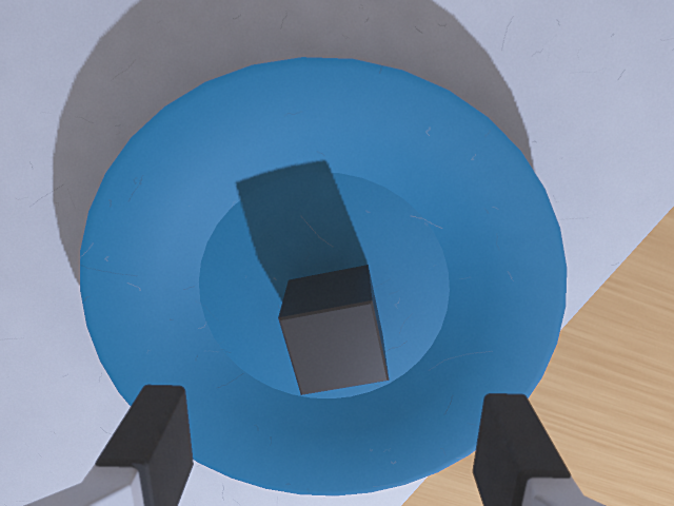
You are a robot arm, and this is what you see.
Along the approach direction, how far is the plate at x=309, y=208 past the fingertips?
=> I'd say 3.3 inches.
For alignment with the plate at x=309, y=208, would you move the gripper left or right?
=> I'm going with left.
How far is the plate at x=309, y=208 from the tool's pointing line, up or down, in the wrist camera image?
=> Jog 1.3 inches up.
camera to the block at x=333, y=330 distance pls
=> About 6.5 inches from the camera.
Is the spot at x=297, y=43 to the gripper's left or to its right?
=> Looks like left.
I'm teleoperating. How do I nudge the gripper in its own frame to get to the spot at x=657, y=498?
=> Approximately 6.4 inches to the right, 4.7 inches down and 3.5 inches forward.
